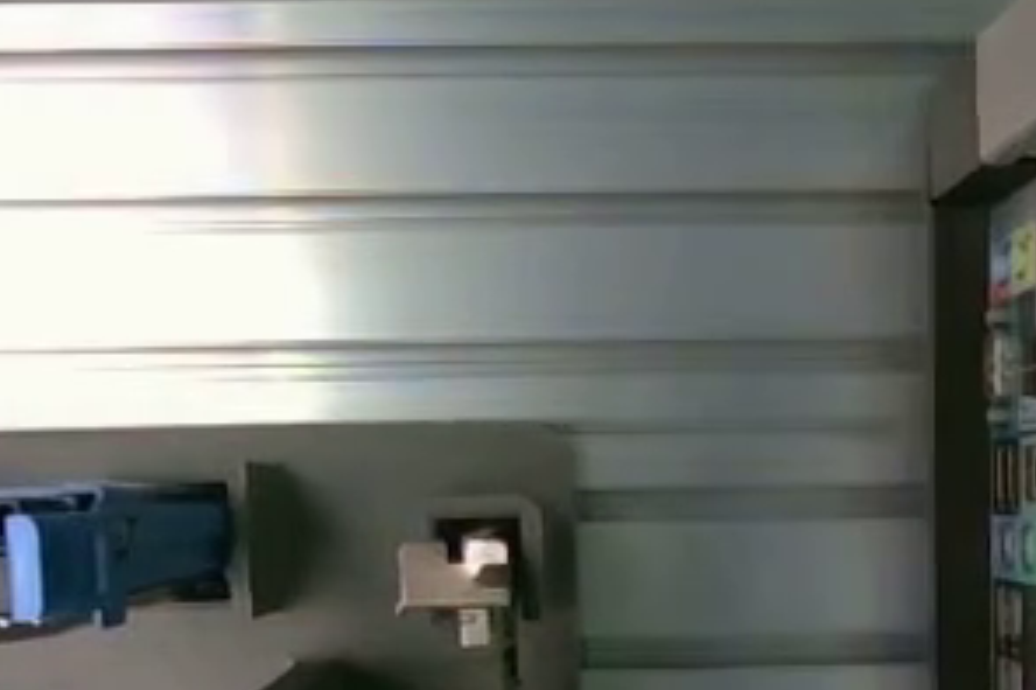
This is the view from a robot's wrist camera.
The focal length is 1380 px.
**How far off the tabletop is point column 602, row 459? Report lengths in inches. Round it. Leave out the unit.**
0

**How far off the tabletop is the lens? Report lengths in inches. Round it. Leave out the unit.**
15

